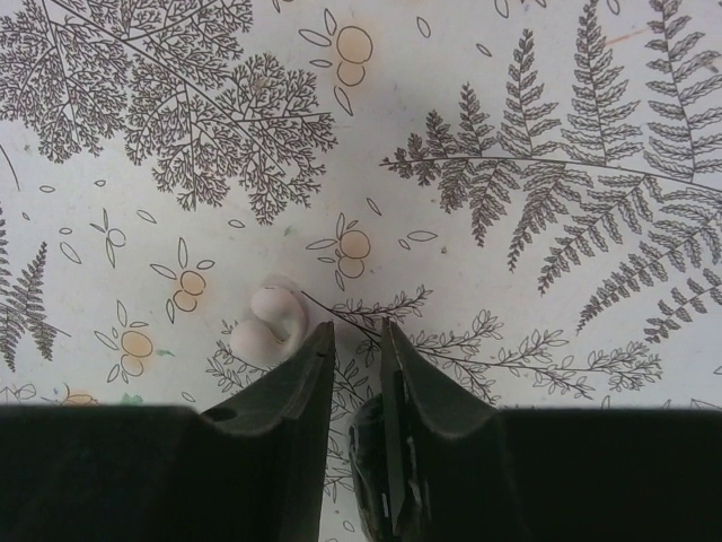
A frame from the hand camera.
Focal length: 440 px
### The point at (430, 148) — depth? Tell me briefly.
Roughly 13 centimetres.

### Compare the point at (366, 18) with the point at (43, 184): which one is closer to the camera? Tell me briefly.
The point at (366, 18), by the look of it.

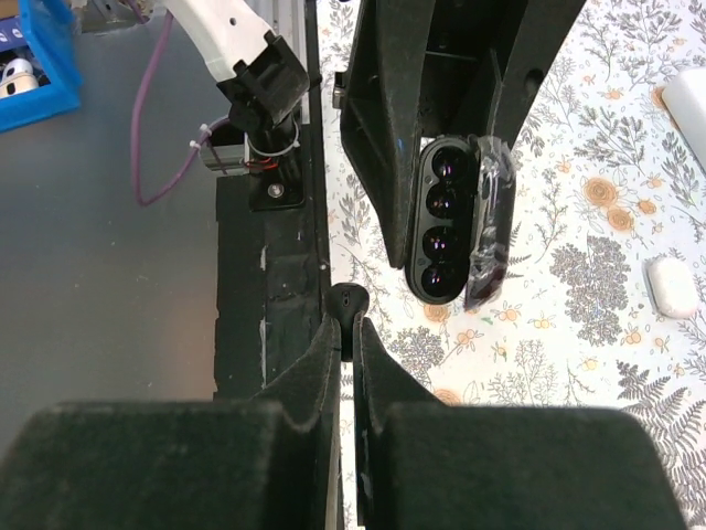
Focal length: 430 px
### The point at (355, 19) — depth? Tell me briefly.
Roughly 65 centimetres.

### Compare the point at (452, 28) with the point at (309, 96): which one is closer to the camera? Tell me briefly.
The point at (452, 28), by the look of it.

